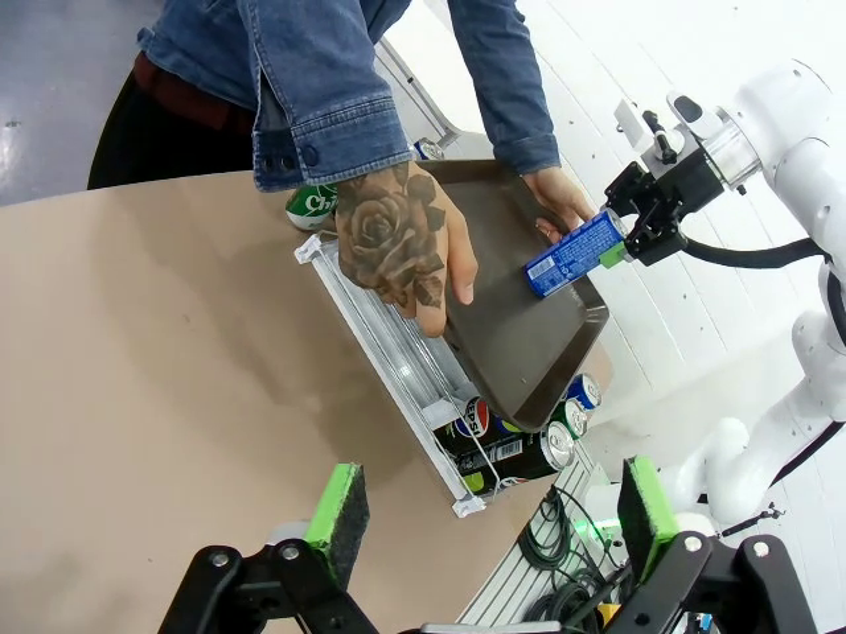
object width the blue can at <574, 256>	50 mm.
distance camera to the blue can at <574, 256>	542 mm.
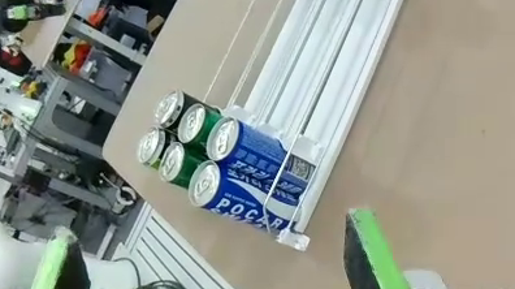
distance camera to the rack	670 mm.
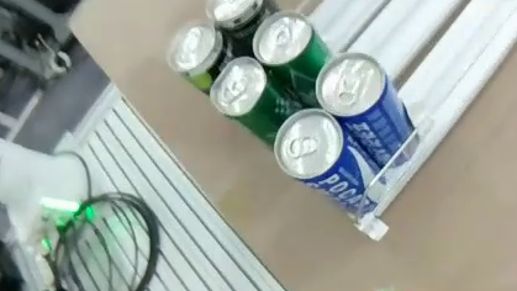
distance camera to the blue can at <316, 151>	314 mm.
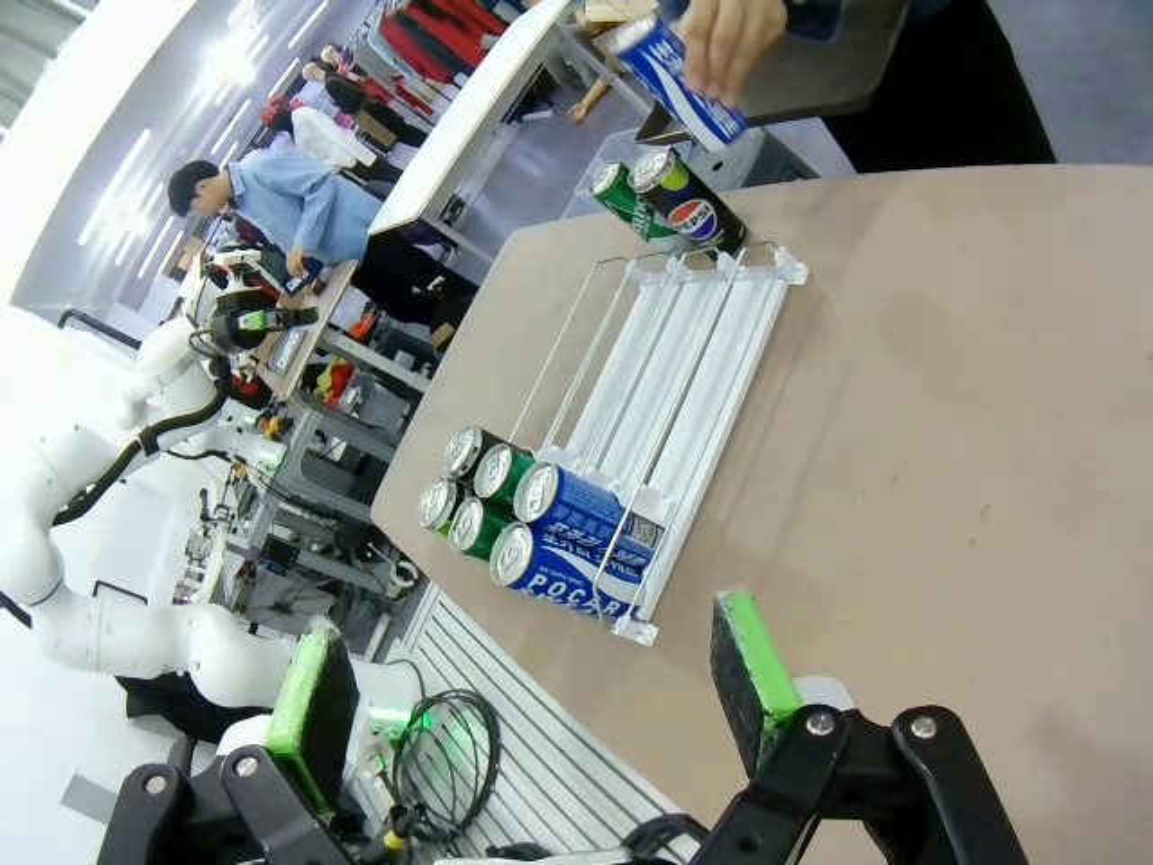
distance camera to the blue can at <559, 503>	503 mm.
